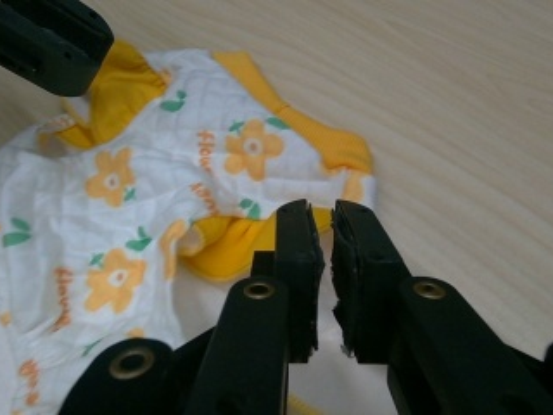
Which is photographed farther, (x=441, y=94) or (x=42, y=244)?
(x=441, y=94)

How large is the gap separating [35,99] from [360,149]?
0.20m

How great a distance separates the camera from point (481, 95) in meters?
0.21

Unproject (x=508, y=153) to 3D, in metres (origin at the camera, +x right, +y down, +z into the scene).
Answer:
(0.119, -0.028, 0.188)

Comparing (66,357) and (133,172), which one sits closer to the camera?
(66,357)

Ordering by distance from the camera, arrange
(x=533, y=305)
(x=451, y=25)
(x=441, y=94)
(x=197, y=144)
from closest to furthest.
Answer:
(x=533, y=305)
(x=197, y=144)
(x=441, y=94)
(x=451, y=25)

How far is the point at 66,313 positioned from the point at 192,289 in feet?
0.18

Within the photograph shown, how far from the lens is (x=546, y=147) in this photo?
188 mm

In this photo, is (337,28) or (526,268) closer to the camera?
(526,268)

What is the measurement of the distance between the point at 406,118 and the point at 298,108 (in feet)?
0.20

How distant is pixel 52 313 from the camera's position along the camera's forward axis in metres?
0.17

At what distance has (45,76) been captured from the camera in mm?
151

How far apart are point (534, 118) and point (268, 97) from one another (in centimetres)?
14.4

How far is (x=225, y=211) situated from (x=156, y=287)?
0.04 metres

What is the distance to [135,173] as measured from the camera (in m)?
0.17

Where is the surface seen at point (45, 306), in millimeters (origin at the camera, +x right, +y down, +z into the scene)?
(-99, 43, 164)

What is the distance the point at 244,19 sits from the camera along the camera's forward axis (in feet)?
0.83

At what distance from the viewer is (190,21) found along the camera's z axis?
258mm

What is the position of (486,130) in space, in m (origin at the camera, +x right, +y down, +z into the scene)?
(0.112, -0.041, 0.196)

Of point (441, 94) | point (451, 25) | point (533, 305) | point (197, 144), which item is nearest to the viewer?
point (533, 305)

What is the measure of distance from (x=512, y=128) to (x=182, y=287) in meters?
0.19

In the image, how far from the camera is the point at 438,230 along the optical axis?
6.75 inches

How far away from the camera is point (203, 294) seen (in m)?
0.17
